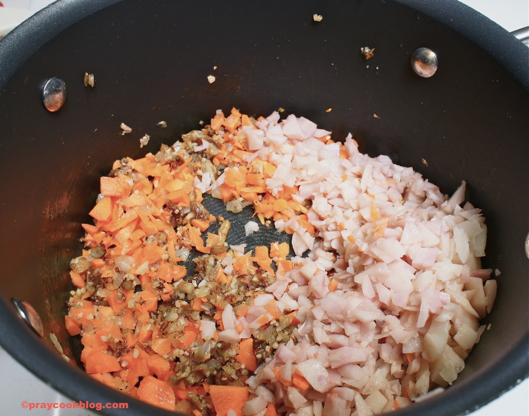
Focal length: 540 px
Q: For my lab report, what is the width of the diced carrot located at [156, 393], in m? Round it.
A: 0.01 metres
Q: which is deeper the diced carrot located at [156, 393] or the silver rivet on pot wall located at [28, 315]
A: The diced carrot
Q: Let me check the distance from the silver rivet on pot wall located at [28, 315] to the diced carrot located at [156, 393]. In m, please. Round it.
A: 0.07 metres
